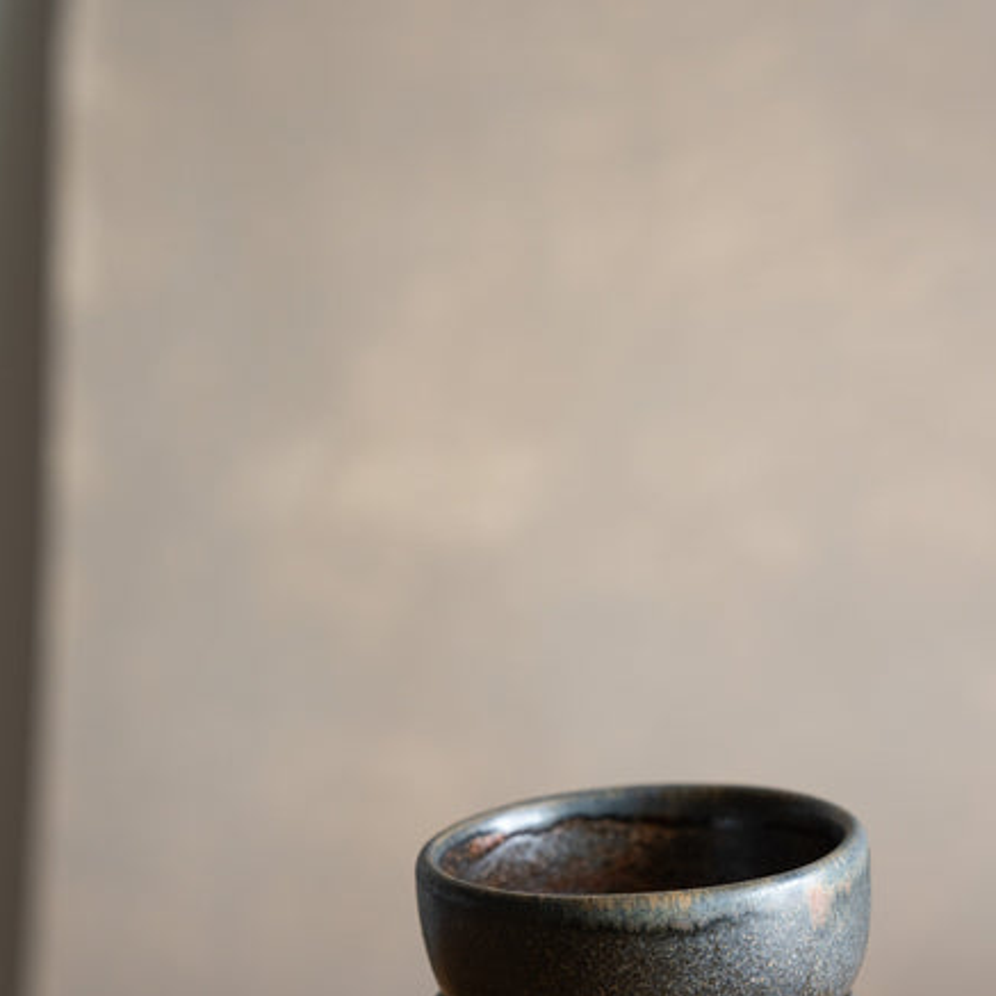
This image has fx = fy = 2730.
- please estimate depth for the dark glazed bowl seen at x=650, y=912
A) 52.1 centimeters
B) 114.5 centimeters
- A
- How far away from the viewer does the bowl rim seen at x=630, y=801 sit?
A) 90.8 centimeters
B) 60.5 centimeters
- B
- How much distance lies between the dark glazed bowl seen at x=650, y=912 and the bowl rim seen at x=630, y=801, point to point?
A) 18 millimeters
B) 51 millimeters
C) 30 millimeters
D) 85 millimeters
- D
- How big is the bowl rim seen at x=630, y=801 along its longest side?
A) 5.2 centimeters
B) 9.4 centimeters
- B
